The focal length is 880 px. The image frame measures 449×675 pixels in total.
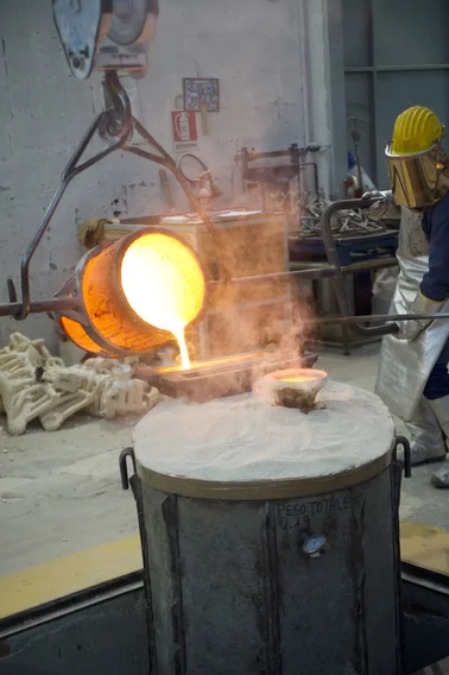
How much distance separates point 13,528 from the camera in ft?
11.7

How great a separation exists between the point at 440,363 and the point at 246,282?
5.86ft

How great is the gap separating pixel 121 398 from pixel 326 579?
3.19 metres

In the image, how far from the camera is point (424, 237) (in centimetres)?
376

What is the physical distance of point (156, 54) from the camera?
650 centimetres

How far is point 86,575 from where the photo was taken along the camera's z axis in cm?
235

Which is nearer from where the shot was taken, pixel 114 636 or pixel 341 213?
pixel 114 636

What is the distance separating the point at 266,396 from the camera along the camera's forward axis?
2.19 m

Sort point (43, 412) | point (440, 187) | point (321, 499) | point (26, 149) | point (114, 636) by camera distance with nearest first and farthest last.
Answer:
point (321, 499) < point (114, 636) < point (440, 187) < point (43, 412) < point (26, 149)

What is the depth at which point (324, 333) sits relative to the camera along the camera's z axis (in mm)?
6540

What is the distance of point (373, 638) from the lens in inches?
73.9

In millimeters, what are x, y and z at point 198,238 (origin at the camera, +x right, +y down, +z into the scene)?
(-152, -592, 5232)

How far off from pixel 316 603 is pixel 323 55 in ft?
20.5

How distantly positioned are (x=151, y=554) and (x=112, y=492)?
1957mm

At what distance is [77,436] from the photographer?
4.68 metres

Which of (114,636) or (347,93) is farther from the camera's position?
(347,93)

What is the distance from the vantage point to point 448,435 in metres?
3.77

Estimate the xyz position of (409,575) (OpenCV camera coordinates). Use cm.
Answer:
(49, 63, 230)

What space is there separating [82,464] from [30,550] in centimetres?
95

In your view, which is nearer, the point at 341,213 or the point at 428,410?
the point at 428,410

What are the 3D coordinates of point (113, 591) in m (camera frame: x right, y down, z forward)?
(-0.29, 0.67, 2.32)

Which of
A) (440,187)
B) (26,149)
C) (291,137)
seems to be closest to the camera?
(440,187)

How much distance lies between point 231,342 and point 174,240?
3830 millimetres
